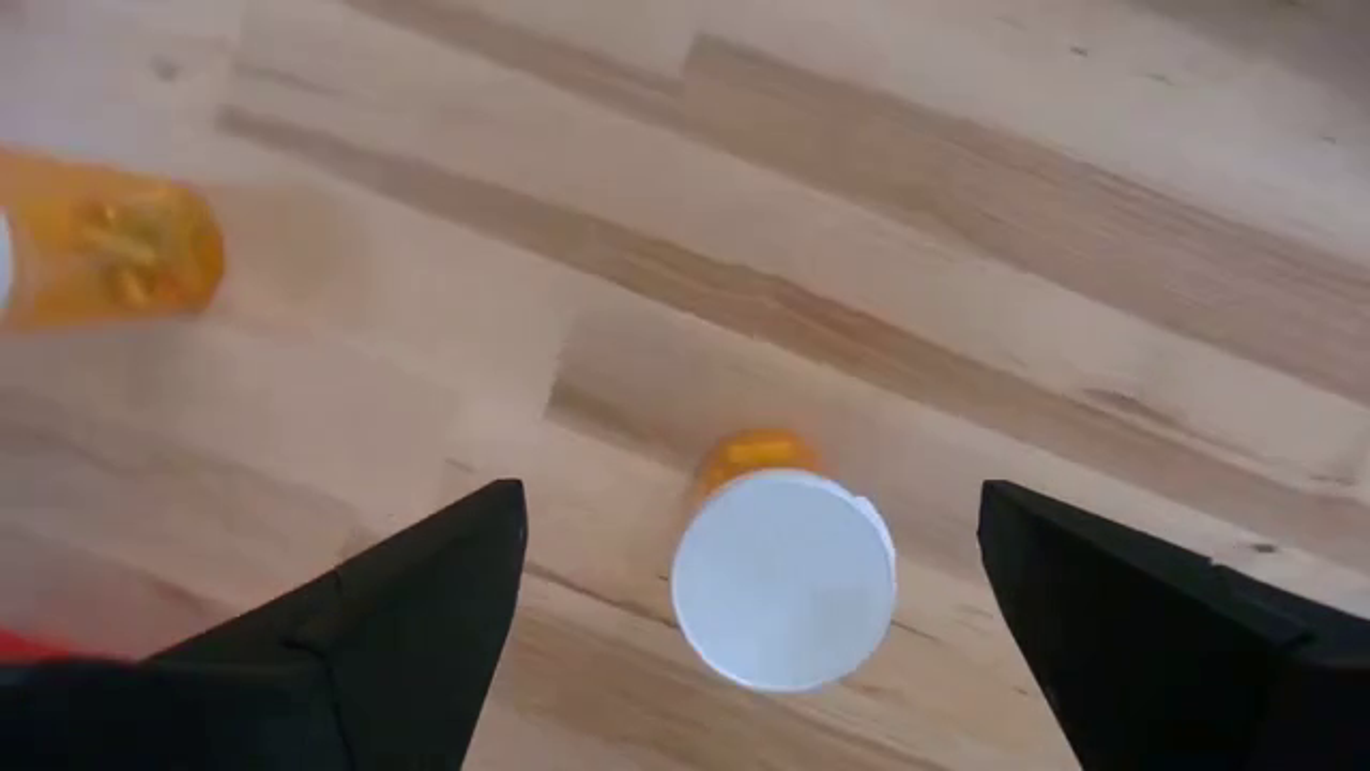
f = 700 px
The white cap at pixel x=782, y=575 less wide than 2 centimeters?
nope
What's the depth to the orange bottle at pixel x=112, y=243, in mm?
approximately 161 millimeters
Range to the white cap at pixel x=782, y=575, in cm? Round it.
approximately 14 centimeters
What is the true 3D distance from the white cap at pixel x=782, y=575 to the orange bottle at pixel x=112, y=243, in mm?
approximately 171 millimeters
